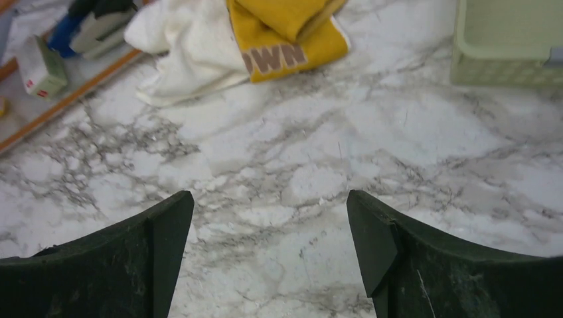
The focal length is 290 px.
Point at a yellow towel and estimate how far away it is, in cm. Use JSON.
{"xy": [270, 22], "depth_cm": 35.5}
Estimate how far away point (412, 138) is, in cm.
32.2
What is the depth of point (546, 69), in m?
0.25
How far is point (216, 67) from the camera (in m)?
0.39
